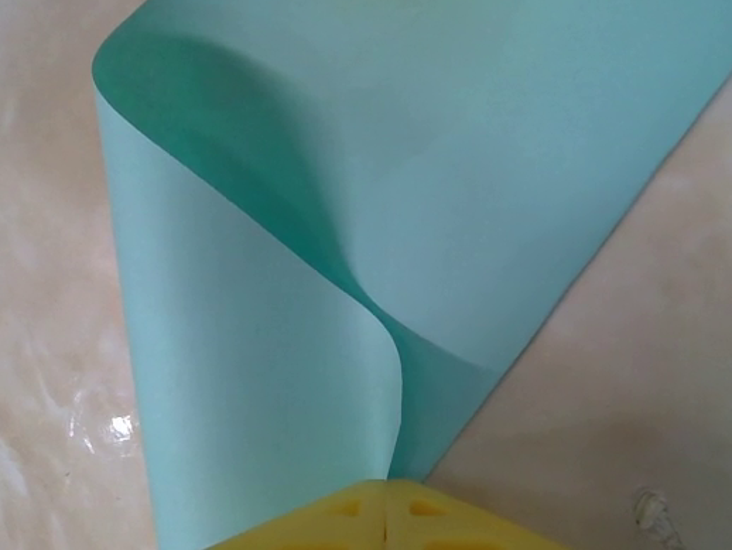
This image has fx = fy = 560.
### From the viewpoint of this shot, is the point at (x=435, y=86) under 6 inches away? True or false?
True.

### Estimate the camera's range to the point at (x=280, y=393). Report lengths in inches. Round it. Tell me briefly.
Maybe 4 inches.

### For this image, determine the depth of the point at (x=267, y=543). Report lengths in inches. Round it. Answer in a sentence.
I'd estimate 3 inches.

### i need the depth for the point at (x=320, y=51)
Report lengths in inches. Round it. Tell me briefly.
Around 4 inches.

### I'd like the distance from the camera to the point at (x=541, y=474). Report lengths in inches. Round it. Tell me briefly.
Roughly 3 inches from the viewpoint.

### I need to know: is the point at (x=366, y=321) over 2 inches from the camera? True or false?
True.

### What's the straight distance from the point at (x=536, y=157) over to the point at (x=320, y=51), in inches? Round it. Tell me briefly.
About 2 inches.

